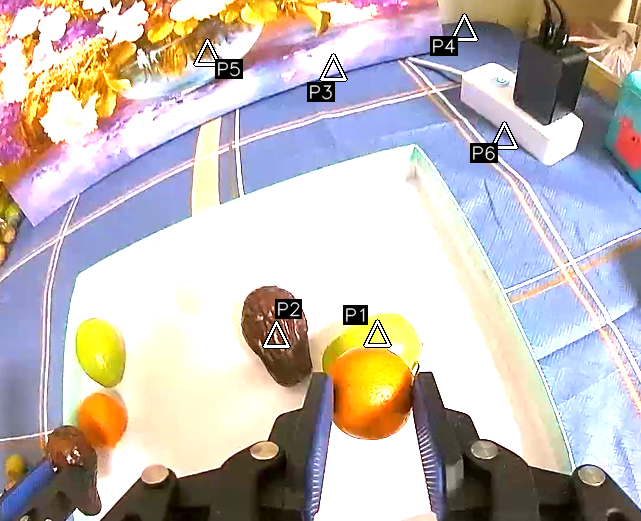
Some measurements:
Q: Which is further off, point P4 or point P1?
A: point P4
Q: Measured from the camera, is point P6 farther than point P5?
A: no
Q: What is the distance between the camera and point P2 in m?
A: approx. 0.189 m
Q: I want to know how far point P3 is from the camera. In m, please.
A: approx. 0.364 m
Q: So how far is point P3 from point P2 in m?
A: approx. 0.312 m
